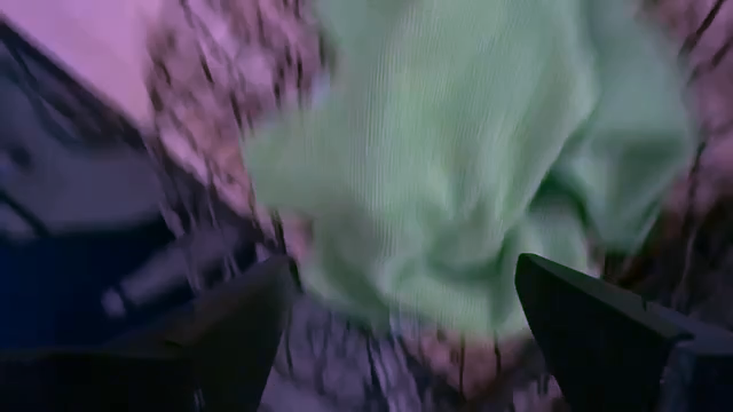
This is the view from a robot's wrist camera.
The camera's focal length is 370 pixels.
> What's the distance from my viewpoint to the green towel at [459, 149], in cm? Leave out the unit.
15.9
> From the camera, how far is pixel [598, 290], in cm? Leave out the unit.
8.0
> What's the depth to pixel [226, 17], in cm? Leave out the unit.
28.1
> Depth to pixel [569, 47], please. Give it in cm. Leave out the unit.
14.7
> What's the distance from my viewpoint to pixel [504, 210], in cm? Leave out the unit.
16.4
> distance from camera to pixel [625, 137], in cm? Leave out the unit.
16.2
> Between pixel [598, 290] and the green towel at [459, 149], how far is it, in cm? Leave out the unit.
9.1
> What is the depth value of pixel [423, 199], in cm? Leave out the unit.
16.5
